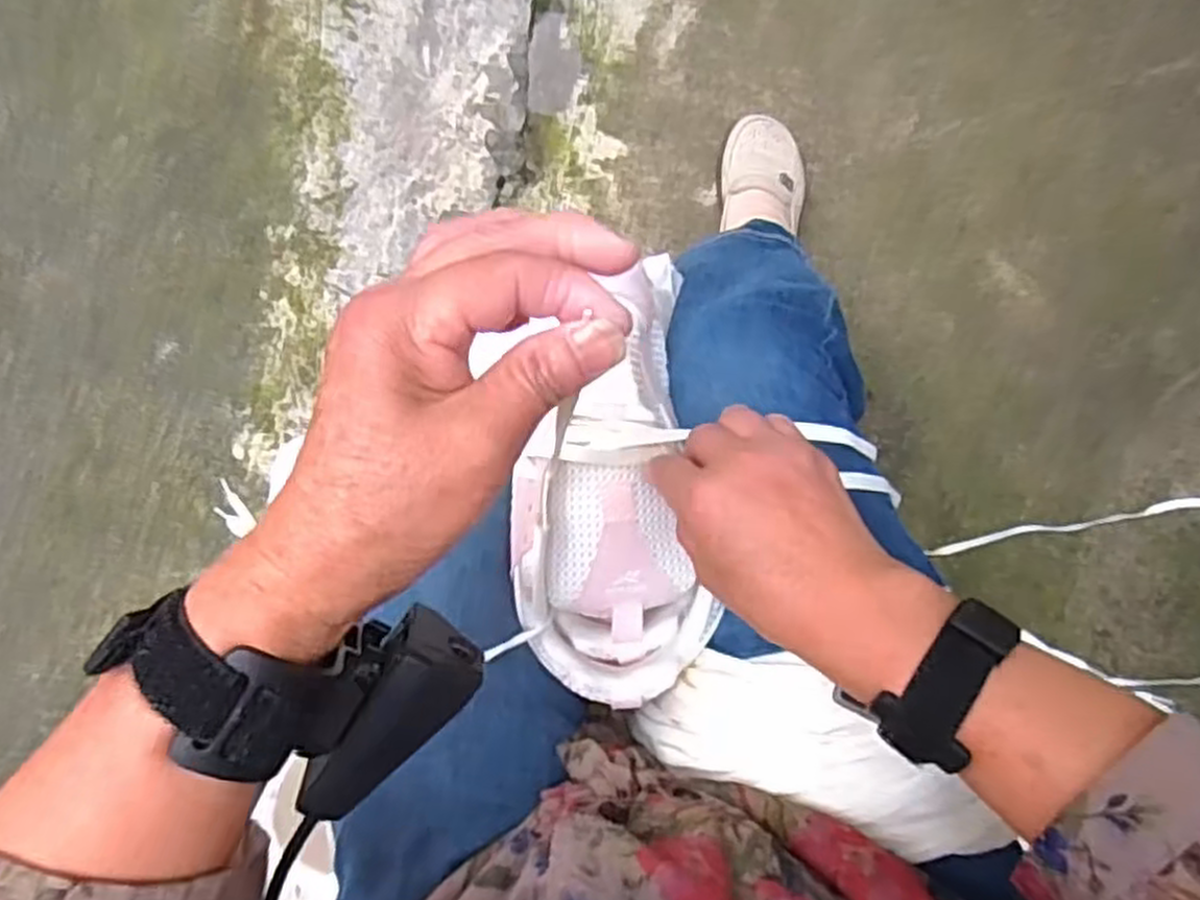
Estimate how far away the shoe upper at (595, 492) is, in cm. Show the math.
Endpoints: (600, 278), (658, 695)
True size ≈ 21.8 cm
Apparent size = √((658 - 600)² + (695 - 278)²) = 421 px
Focal length ≈ 830 px
Depth = focal length × true size / apparent size = 830 × 21.8 / 421 = 43.0 cm
